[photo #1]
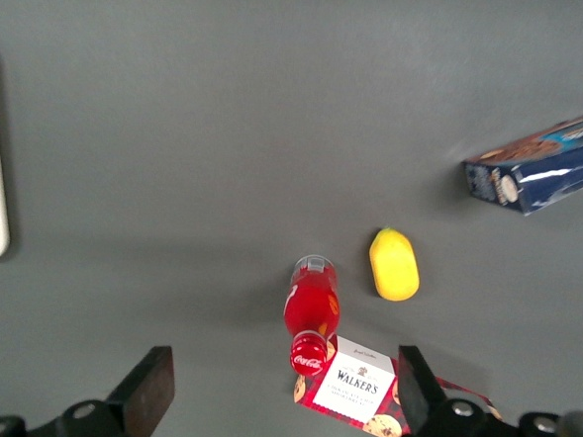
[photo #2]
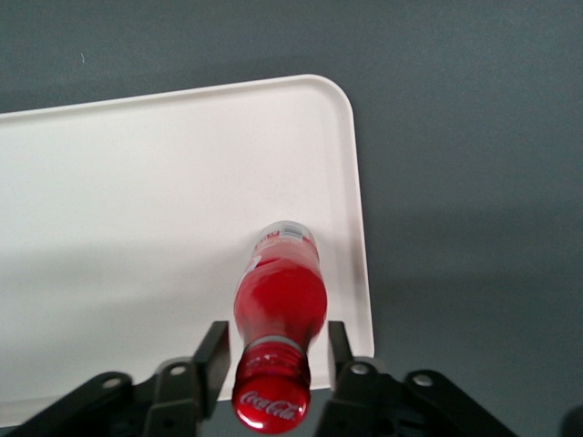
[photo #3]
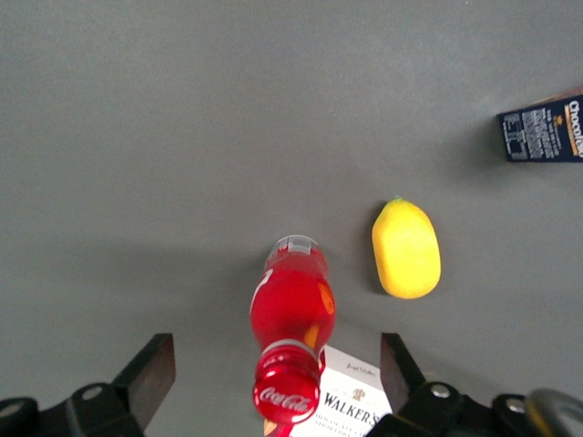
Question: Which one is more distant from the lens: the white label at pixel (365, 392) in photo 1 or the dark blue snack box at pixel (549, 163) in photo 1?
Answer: The white label.

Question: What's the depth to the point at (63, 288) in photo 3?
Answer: 323mm.

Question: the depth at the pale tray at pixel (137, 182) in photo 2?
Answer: 286mm.

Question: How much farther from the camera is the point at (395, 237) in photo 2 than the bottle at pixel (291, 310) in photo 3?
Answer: 119mm.

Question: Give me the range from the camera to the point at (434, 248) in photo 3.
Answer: 269mm.

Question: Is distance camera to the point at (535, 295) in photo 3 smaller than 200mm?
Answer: No.

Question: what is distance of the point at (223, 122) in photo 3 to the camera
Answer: 299mm.

